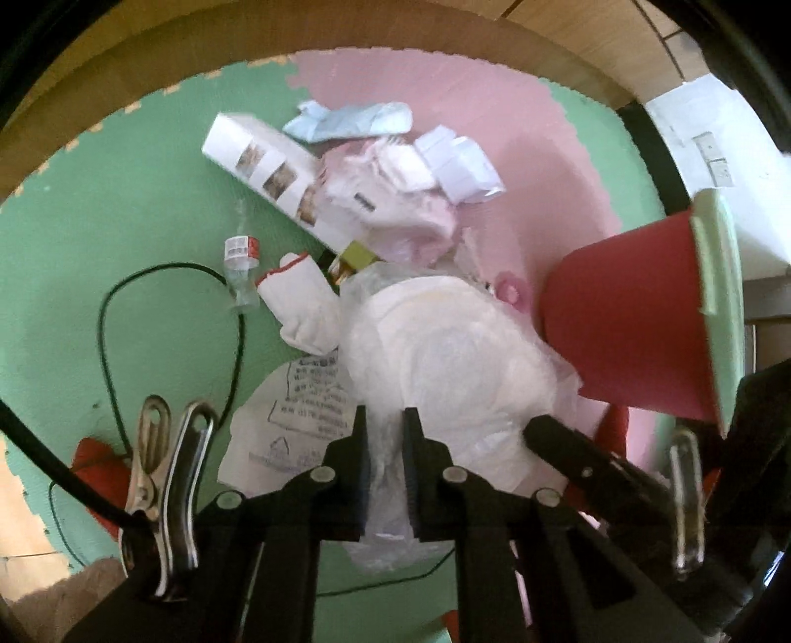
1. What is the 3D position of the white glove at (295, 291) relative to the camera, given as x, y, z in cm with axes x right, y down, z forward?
[-7.1, -3.7, 23.8]
